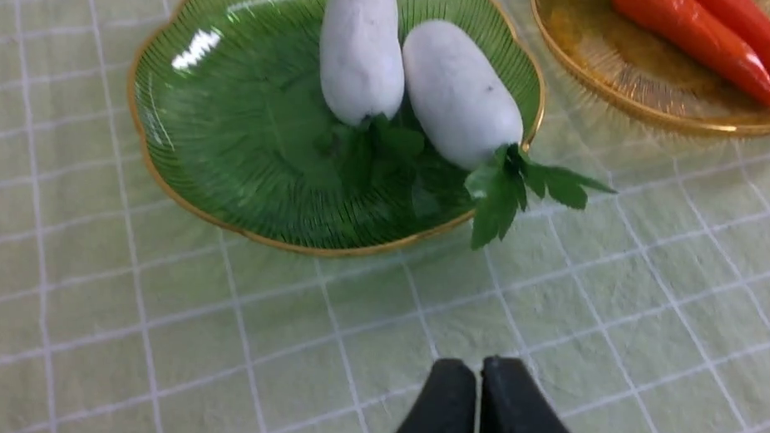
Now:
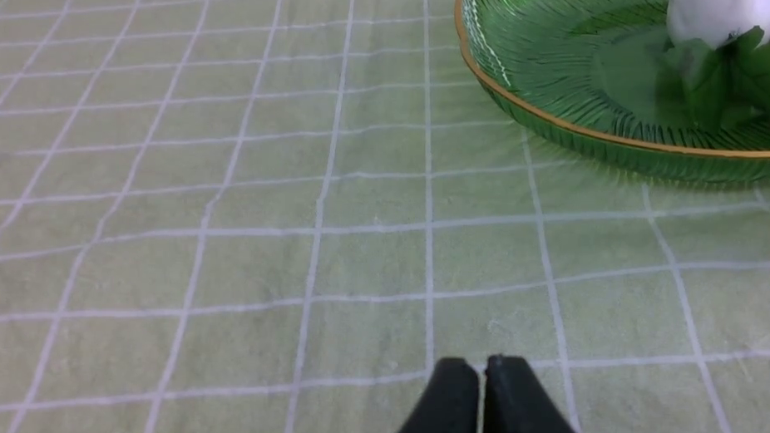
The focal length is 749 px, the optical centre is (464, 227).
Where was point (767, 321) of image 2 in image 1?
[401, 365]
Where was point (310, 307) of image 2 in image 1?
[56, 429]
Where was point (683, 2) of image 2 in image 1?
[328, 80]
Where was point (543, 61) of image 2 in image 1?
[222, 122]
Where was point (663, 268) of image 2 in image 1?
[331, 337]
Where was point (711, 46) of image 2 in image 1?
[353, 126]
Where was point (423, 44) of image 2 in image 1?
[105, 105]
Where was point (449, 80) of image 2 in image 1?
[138, 150]
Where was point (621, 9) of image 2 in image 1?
[286, 51]
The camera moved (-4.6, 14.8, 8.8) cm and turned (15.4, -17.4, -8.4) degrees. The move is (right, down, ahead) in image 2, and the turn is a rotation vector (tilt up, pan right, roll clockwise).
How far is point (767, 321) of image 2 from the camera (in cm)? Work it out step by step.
Same point in image 1: (401, 365)
Lens distortion: small
Corrected for the turn = (401, 365) rotated by (-15.4, 17.4, 8.4) degrees = (599, 601)
Disparity in y = 601 - 321 = 280 px
Pixels from centre = 601 - 227 = 374 px
Depth = (focal length × move down - pixels from centre × move ahead) / disparity = (749 × 14.8 - 374 × 8.8) / 280 = (11085.2 - 3291.2) / 280 = 7794 / 280 = 27.8 cm
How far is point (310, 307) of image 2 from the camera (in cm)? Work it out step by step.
Same point in image 1: (56, 429)
Lens distortion: small
Corrected for the turn = (56, 429) rotated by (-15.4, 17.4, 8.4) degrees = (253, 581)
Disparity in y = 581 - 307 = 274 px
Pixels from centre = 581 - 227 = 354 px
Depth = (focal length × move down - pixels from centre × move ahead) / disparity = (749 × 14.8 - 354 × 8.8) / 274 = (11085.2 - 3115.2) / 274 = 7970 / 274 = 29.1 cm
